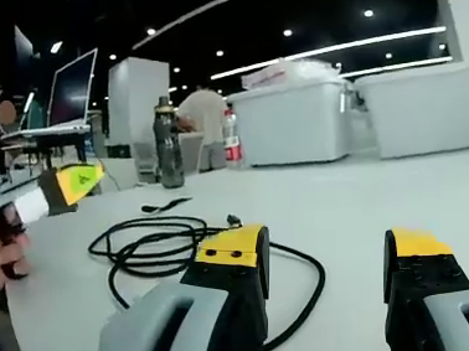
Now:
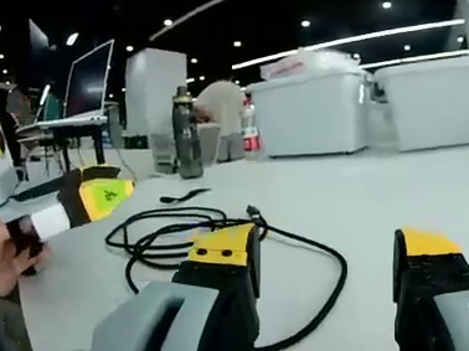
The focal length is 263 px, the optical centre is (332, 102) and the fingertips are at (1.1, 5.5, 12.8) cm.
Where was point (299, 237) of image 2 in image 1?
[276, 245]
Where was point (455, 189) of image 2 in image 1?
[437, 194]
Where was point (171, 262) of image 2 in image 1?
[153, 270]
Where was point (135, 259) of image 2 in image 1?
[118, 268]
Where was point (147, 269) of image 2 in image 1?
[129, 277]
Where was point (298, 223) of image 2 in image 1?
[278, 231]
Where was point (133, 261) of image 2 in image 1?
[115, 269]
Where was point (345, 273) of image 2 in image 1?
[323, 279]
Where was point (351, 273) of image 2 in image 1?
[330, 279]
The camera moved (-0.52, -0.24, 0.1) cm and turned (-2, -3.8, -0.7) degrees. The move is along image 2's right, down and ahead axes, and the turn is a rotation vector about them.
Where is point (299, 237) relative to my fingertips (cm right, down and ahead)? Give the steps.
In image 1: (276, 245)
Lens distortion: too large to triangulate
Depth by eye: about 21.9 cm
Right of the camera: about -3.1 cm
Down from the camera: about 12.5 cm
Offset = (right, down, depth) - fingertips = (-3.1, 12.5, 21.9) - (1.1, 5.5, 12.8) = (-4.2, 7.0, 9.1) cm
Between the fingers? no
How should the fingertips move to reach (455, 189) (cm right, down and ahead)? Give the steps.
In image 1: (437, 194)
Lens distortion: too large to triangulate
Depth by eye: about 32.4 cm
Right of the camera: about 17.1 cm
Down from the camera: about 12.0 cm
Offset = (right, down, depth) - fingertips = (17.1, 12.0, 32.4) - (1.1, 5.5, 12.8) = (16.0, 6.5, 19.6) cm
Between the fingers? no
